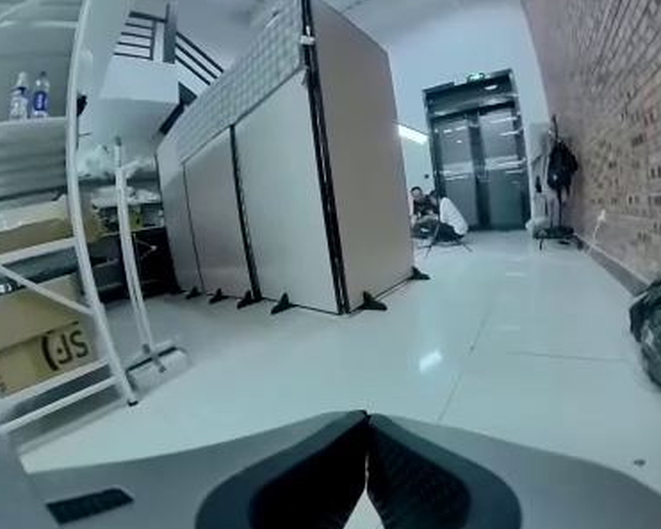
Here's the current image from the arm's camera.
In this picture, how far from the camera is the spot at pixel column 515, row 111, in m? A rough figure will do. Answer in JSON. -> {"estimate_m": 3.8}
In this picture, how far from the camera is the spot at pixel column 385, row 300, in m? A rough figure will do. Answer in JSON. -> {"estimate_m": 1.6}
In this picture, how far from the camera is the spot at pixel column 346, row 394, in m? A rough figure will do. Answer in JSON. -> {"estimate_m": 0.7}
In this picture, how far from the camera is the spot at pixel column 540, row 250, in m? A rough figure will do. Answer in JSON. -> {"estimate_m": 2.3}
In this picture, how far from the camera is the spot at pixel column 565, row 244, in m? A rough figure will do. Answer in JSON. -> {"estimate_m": 2.4}
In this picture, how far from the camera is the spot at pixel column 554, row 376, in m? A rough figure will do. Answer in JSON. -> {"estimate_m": 0.6}
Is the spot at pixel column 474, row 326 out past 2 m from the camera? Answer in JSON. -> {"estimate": false}
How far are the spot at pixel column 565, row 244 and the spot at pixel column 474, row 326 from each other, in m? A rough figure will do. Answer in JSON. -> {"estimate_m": 2.5}
